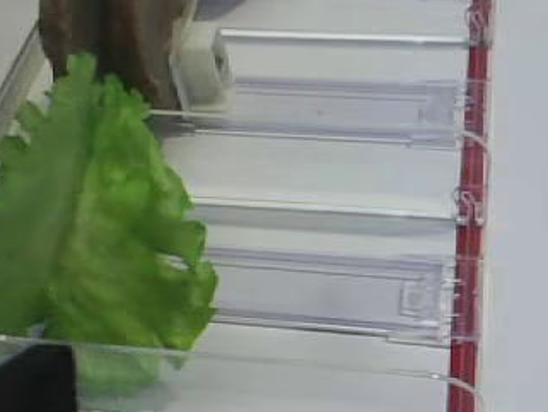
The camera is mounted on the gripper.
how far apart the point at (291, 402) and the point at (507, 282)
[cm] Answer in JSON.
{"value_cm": 10.0}

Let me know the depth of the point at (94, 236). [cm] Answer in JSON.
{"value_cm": 29.8}

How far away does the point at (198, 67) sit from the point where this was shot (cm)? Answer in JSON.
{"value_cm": 38.8}

